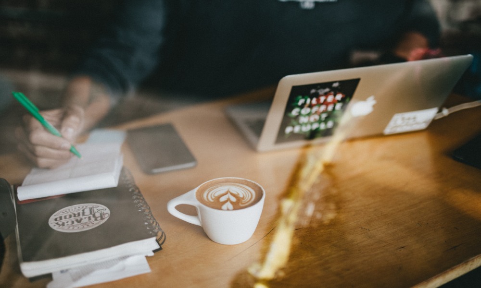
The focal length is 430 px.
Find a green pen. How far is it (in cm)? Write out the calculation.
Pixel: (40, 117)
Opposite edges: (13, 91), (80, 157)
Apparent size = √((80 - 13)² + (157 - 91)²) = 94 px
True size ≈ 13.1 cm
Depth = focal length · true size / apparent size = 430 · 13.1 / 94 = 59.9 cm
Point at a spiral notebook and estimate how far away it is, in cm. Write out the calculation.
Pixel: (86, 229)
Opposite edges: (17, 241), (152, 216)
Apparent size = √((152 - 17)² + (241 - 216)²) = 137 px
True size ≈ 16.0 cm
Depth = focal length · true size / apparent size = 430 · 16.0 / 137 = 50.2 cm
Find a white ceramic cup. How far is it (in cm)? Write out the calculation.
Pixel: (223, 209)
Opposite edges: (167, 207), (261, 210)
Apparent size = √((261 - 167)² + (210 - 207)²) = 94 px
True size ≈ 11.1 cm
Depth = focal length · true size / apparent size = 430 · 11.1 / 94 = 50.8 cm
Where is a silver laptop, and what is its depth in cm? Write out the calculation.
Pixel: (353, 95)
Opposite edges: (237, 126), (470, 62)
Apparent size = √((470 - 237)² + (126 - 62)²) = 242 px
True size ≈ 38.0 cm
Depth = focal length · true size / apparent size = 430 · 38.0 / 242 = 67.5 cm
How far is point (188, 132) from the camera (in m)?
0.76
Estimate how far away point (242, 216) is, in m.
0.49
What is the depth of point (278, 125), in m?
0.66
